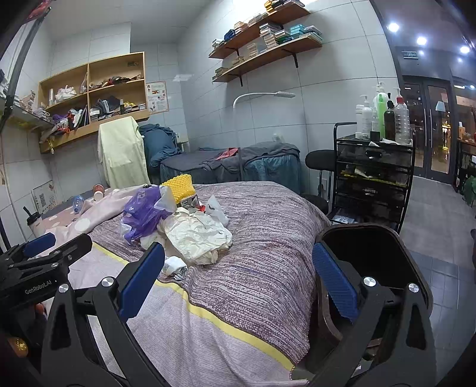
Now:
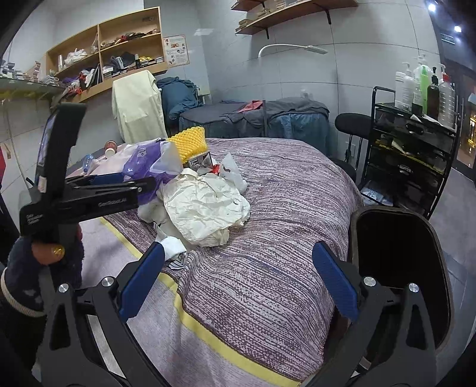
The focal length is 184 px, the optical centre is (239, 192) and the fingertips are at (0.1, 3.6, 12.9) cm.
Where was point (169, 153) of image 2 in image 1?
[167, 194]
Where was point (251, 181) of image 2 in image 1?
[231, 217]
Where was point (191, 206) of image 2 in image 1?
[187, 234]
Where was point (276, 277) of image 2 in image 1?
[256, 275]
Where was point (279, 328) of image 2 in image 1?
[262, 308]
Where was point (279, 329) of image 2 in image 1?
[263, 309]
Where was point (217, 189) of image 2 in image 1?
[205, 223]
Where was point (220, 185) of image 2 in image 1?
[207, 220]
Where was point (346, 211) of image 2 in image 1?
[310, 231]
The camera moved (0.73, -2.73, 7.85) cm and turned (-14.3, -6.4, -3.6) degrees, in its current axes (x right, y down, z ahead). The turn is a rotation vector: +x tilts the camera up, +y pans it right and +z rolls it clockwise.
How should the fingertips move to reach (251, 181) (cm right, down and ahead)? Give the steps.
Match in image 1: (231, 217)
Lens distortion: small
Corrected for the turn = (231, 217) rotated by (14.3, 6.4, 3.6) degrees = (252, 171)
Disparity in y = 171 - 181 = -10 px
Pixels from centre = 171 - 192 = -21 px
Depth = (focal length * move down - pixels from centre * move ahead) / disparity = (184 * (-2.73) - (-21) * 7.85) / (-10) = (-502.32 - (-164.85)) / (-10) = -337.47 / (-10) = 33.7 cm
Right of the camera = (x - centre x) * depth / focal length = (251 - 239) * 33.7 / 184 = 2.2 cm
Down from the camera = (y - centre y) * depth / focal length = (181 - 192) * 33.7 / 184 = -2.0 cm
Offset = (right, down, depth) - fingertips = (2.2, -2.0, 33.7) - (0.1, 3.6, 12.9) = (2.1, -5.6, 20.8) cm
Between the fingers? no
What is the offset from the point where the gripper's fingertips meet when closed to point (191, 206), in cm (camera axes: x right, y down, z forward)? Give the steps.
Match in image 1: (187, 234)
Lens distortion: too large to triangulate
Depth: about 23.0 cm
Right of the camera: about -6.2 cm
Down from the camera: about 1.8 cm
Offset = (right, down, depth) - fingertips = (-6.2, 1.8, 23.0) - (0.1, 3.6, 12.9) = (-6.3, -1.8, 10.1) cm
Between the fingers? no
